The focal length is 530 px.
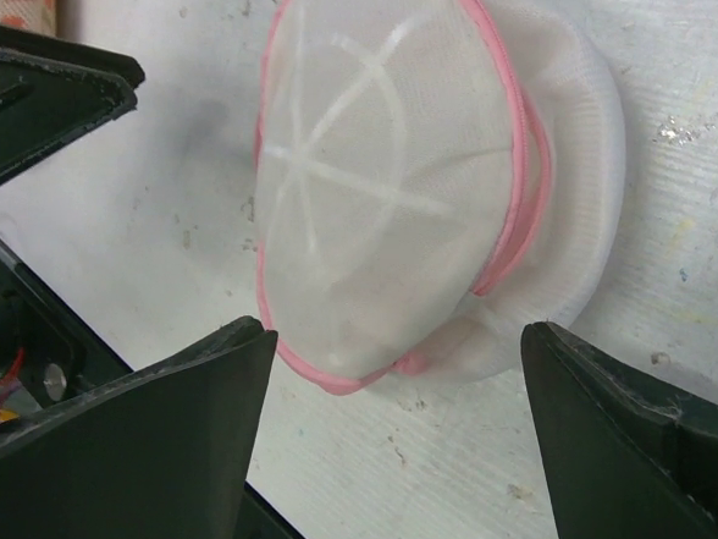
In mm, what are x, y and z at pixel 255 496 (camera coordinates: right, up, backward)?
(-59, -132, -314)

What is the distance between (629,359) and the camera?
18.9 cm

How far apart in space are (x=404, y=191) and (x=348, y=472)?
0.545ft

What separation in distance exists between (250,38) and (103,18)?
16.6 centimetres

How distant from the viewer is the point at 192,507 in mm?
99

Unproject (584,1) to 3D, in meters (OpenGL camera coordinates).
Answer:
(0.087, 0.104, -0.196)

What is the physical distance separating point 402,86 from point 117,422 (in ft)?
0.423

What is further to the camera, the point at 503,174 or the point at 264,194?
the point at 264,194

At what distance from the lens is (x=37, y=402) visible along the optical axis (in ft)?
1.493

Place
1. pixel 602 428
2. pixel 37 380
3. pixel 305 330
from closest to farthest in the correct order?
pixel 602 428, pixel 305 330, pixel 37 380

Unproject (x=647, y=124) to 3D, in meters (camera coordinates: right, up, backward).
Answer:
(0.105, 0.053, -0.183)

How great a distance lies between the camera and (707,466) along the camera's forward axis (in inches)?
2.26

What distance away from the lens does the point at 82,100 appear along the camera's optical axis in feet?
0.710

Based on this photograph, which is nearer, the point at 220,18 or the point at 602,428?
the point at 602,428

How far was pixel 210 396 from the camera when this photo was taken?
10.7 centimetres

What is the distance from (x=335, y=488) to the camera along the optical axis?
0.277 metres

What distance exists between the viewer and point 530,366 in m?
0.139

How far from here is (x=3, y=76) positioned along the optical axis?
206 mm

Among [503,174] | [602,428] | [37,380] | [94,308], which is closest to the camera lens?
[602,428]

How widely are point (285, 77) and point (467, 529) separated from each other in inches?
8.08

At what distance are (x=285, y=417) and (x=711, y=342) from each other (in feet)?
0.695

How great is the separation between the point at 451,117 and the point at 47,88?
0.158 metres

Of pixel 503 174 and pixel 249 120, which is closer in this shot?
pixel 503 174
